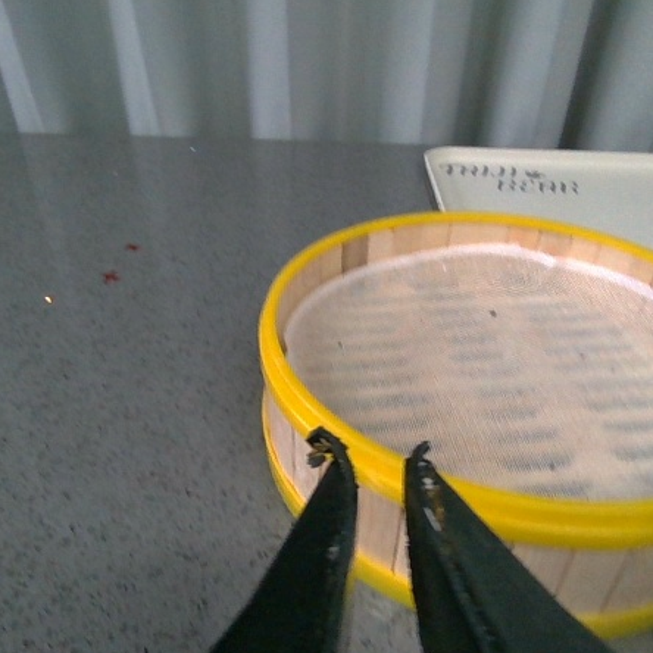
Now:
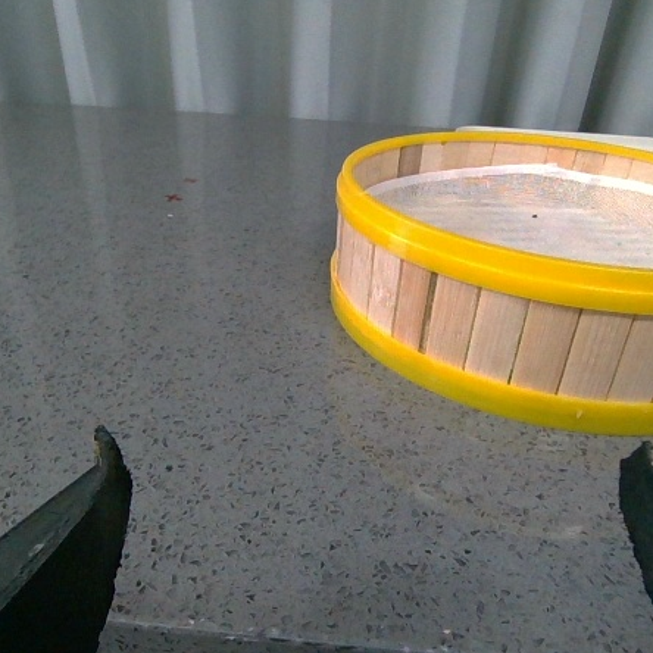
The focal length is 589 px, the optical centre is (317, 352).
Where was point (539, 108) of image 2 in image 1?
[516, 120]
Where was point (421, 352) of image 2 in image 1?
hidden
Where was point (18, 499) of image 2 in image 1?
out of view
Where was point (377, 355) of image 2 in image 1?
hidden
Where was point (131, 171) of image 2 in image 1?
[71, 234]
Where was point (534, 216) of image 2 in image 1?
[492, 314]
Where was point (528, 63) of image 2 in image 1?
[502, 73]
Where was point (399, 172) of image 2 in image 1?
[343, 267]
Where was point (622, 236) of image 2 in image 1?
[587, 338]
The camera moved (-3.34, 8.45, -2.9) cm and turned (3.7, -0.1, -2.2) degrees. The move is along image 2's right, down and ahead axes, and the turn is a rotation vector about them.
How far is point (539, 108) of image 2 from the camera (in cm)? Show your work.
Match in image 1: (516, 120)
Lens distortion: small
Corrected for the turn = (516, 120) rotated by (-3.7, 0.1, 2.2) degrees = (521, 170)
Shift in y = 170 - 108 = 62 px
Pixels from centre = 170 - 352 = -182 px
Depth = (focal length * move down - pixels from centre * move ahead) / shift = (589 * 8.45 - (-182) * (-2.9)) / 62 = (4977.05 - 527.8) / 62 = 4449.25 / 62 = 71.8 cm
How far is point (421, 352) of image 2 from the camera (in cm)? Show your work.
Match in image 1: hidden, so can't triangulate
Depth: about 23.8 cm
